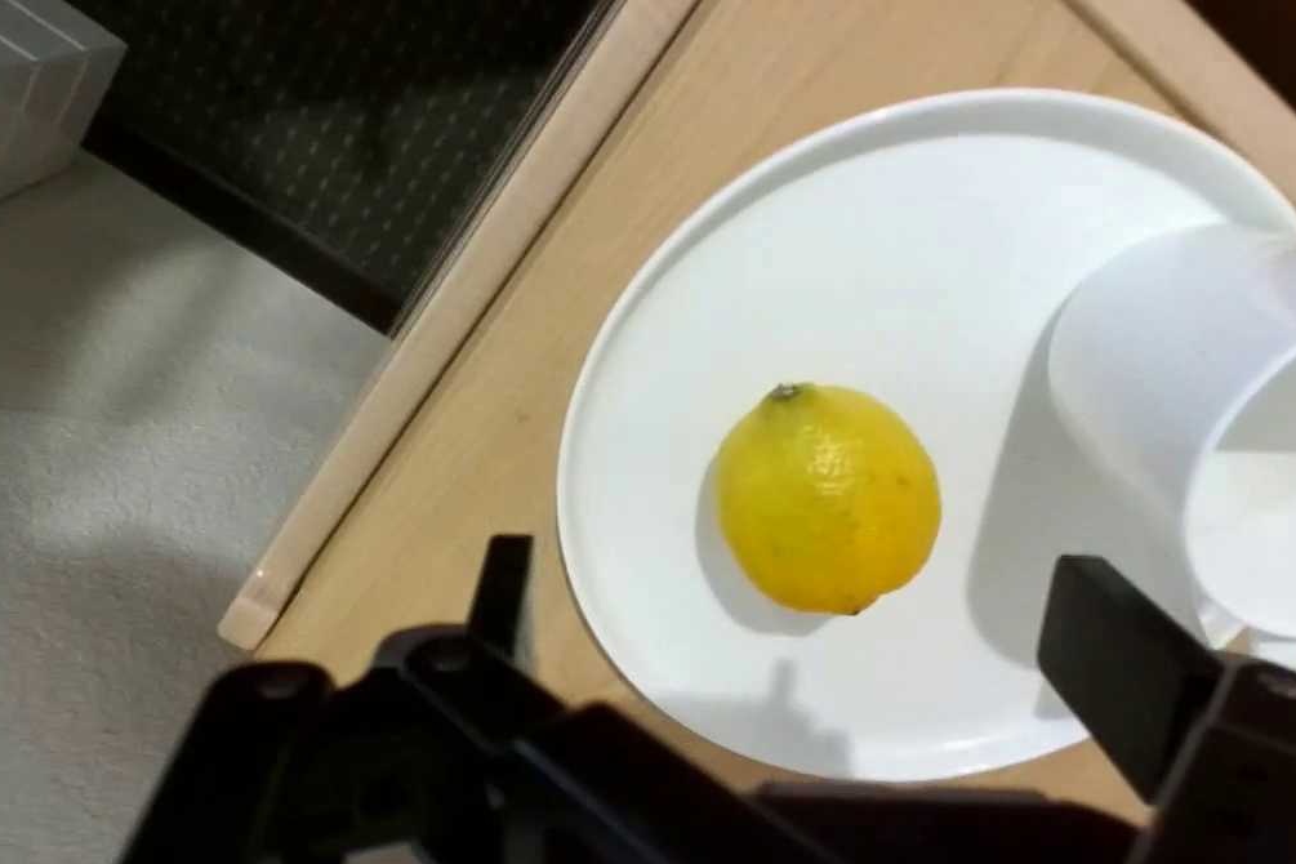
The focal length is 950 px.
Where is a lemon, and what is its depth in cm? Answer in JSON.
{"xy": [832, 503], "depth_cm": 27.0}
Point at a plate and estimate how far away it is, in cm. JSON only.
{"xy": [913, 234], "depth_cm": 29.6}
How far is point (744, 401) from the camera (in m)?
0.32
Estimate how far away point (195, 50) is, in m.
0.96
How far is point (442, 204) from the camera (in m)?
1.03
